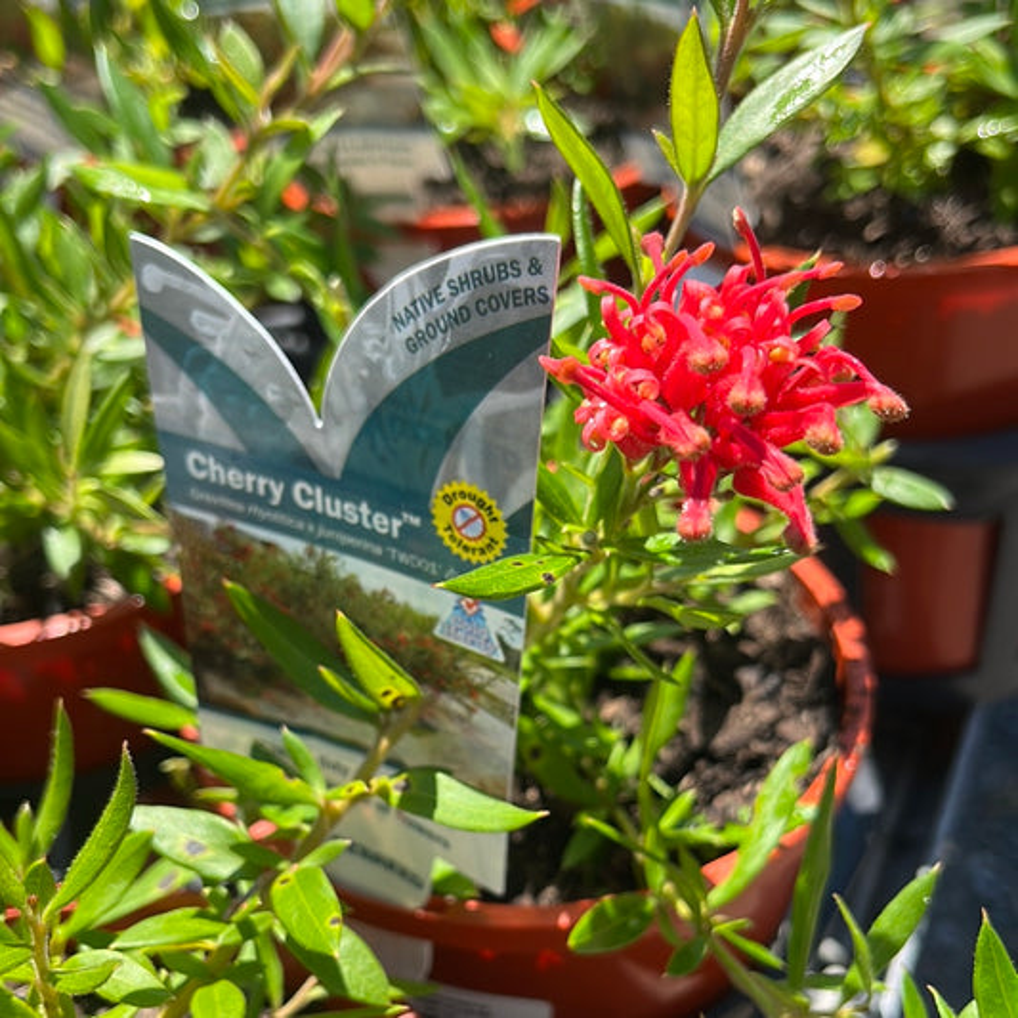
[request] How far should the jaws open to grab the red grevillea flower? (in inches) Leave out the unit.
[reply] 2.4
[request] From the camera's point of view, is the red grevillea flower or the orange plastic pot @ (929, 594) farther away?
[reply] orange plastic pot
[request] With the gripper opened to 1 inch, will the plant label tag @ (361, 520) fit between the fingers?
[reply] Nope.
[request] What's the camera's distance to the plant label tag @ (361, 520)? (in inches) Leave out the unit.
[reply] 16.5
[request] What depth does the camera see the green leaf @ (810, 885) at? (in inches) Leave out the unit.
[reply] 16.4
